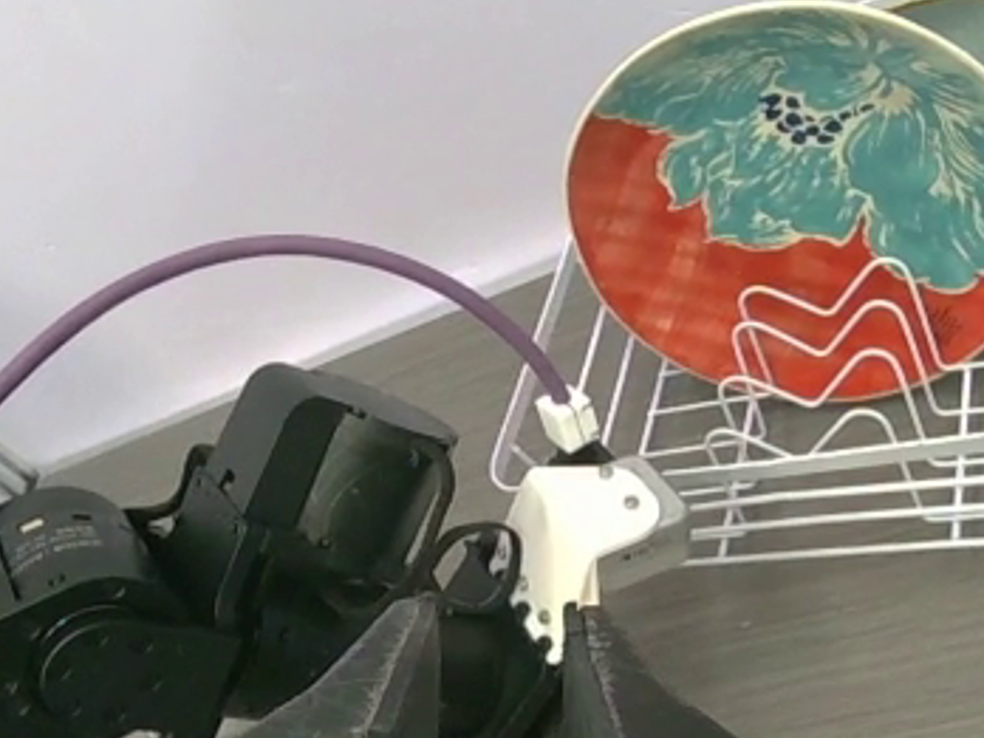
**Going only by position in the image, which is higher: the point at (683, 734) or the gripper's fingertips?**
the gripper's fingertips

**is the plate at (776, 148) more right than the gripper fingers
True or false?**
true

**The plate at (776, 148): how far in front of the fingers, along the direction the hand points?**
14.0 in

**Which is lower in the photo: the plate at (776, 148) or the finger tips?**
the finger tips

